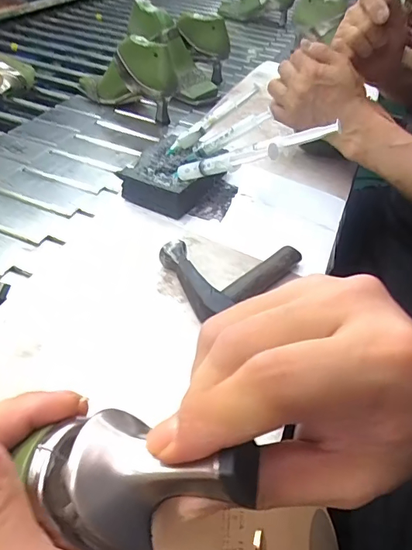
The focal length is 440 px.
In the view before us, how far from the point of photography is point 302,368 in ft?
0.43

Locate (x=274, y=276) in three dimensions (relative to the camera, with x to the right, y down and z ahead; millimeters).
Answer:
(64, 1, 411)

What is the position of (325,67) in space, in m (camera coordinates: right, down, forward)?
(0.142, -0.246, 0.517)

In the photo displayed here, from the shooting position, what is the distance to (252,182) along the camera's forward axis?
0.54 m

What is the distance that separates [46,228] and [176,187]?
0.18 meters

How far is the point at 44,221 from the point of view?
550 mm

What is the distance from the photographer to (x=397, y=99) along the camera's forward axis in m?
0.69

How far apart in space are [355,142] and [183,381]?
361mm

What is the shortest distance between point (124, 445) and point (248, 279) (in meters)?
0.26

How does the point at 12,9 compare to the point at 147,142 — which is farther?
the point at 12,9

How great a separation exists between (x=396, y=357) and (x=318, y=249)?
1.293 feet

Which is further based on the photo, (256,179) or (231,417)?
(256,179)

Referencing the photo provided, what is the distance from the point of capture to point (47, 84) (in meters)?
0.89

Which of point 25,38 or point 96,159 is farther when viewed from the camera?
point 25,38

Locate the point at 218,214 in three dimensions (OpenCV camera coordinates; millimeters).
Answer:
(14, -69, 498)

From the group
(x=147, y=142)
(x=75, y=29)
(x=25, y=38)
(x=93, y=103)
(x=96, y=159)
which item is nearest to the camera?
(x=96, y=159)

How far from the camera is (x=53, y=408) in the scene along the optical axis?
17.4cm

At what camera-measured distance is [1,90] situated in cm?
80.9

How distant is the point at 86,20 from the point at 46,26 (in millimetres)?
147

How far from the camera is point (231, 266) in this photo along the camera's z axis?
1.427 ft

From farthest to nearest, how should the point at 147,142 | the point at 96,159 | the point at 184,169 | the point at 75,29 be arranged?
the point at 75,29 > the point at 147,142 > the point at 96,159 > the point at 184,169

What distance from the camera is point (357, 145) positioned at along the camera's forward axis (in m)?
0.53

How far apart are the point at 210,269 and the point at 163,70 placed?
1.518ft
